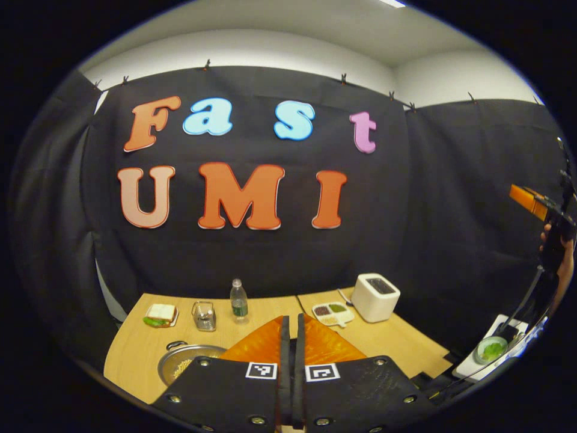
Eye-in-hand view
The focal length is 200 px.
From where the camera is, is pixel [383, 187] the more distant one compared to pixel [190, 118]?
1. No
2. Yes
2

How far is pixel [356, 86] from where the picture was taken?
1. 118 cm
2. 65 cm
2

What's the camera's distance to pixel [155, 165]?
1. 100 cm
2. 29 cm
3. 54 cm
4. 185 cm
3

In this picture, how far from the camera is pixel [207, 156]?
1. 90 cm
2. 58 cm
2

What is the distance between pixel [356, 86] and pixel [155, 165], measured point to point?
1. 391 cm
2. 92 cm
3. 805 cm
4. 189 cm
2

Depth estimate for pixel [314, 192], please.
1. 133 cm
2. 71 cm
3. 38 cm
2

Guess how far pixel [264, 266] is from the lens.
1. 122 cm
2. 80 cm
3. 184 cm
4. 280 cm
2

What's the spatial distance between pixel [207, 156] and pixel [314, 192]?
1. 20 cm
2. 85 cm
3. 42 cm
3

